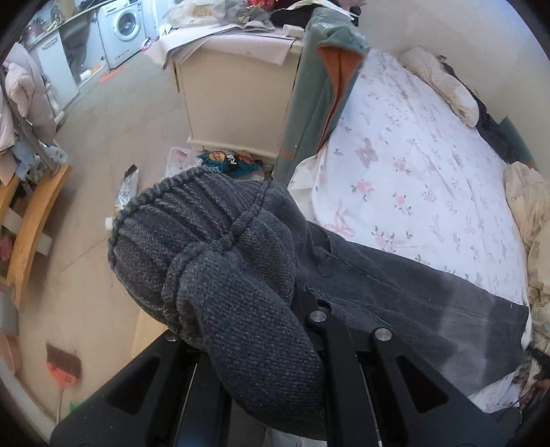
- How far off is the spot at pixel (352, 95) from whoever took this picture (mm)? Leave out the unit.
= 428
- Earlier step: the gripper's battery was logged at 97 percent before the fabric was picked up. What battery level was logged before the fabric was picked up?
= 97 percent
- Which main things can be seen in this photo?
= A bed with a floral sheet, dark grey fabric, a black gripper, a pale cabinet, a wooden bench or rack and a washing machine are in view.
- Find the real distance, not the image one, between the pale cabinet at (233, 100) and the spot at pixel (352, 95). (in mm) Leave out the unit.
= 333
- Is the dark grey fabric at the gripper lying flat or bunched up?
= It is bunched up into a thick bulge at the gripper.
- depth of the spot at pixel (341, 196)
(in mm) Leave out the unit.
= 320
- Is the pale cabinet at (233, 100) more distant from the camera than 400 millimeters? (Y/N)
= Y
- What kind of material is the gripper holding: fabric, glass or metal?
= Fabric
